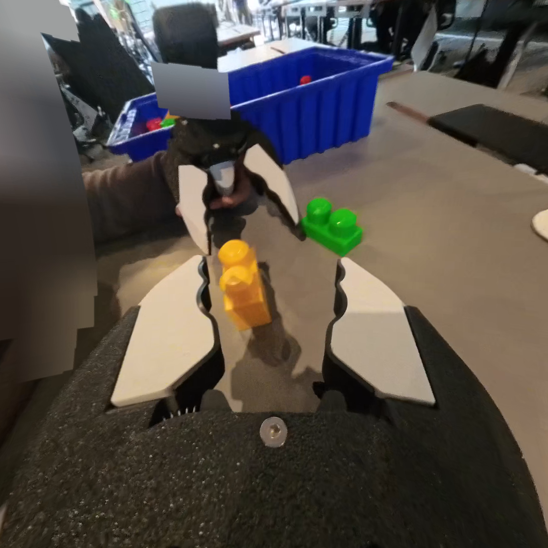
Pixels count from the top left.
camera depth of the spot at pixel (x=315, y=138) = 0.38 m.
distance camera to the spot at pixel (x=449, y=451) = 0.05 m.
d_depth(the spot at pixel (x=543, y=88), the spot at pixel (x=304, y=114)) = 1.70 m.
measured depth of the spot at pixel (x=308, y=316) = 0.21 m.
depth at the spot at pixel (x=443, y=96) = 0.46 m.
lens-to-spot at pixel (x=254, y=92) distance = 0.51 m.
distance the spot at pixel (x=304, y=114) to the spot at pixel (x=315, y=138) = 0.05 m.
